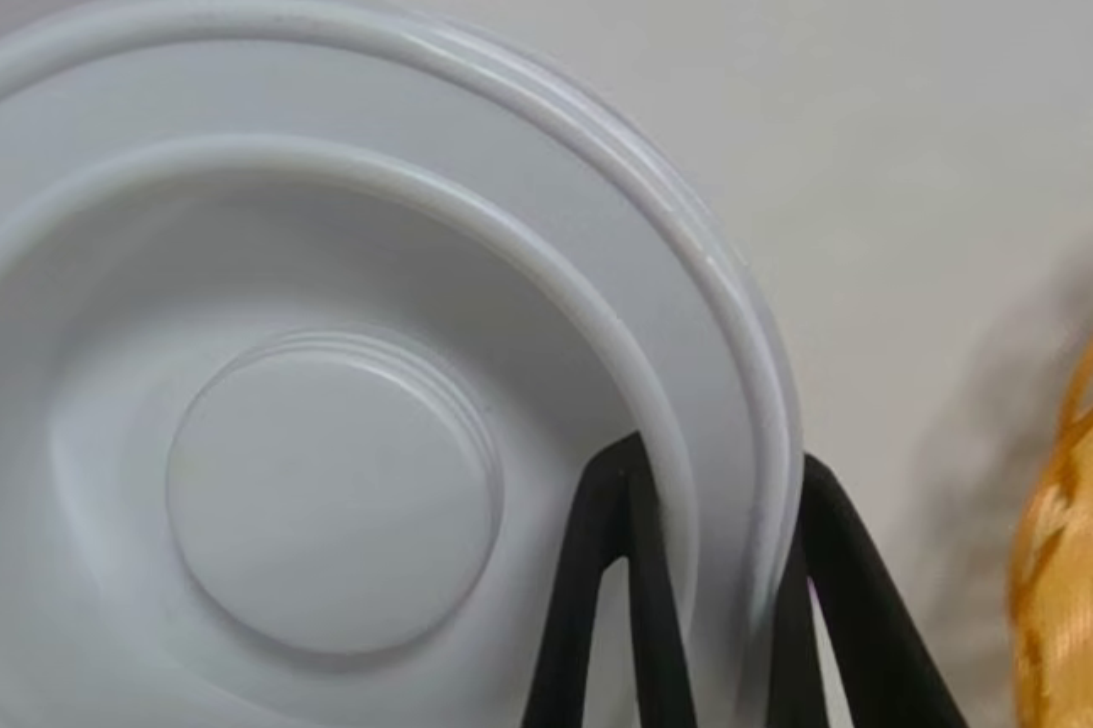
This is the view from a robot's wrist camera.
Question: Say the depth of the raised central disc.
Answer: The raised central disc sits about 17.8 centimetres away.

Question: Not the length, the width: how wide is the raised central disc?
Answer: About 5.5 centimetres.

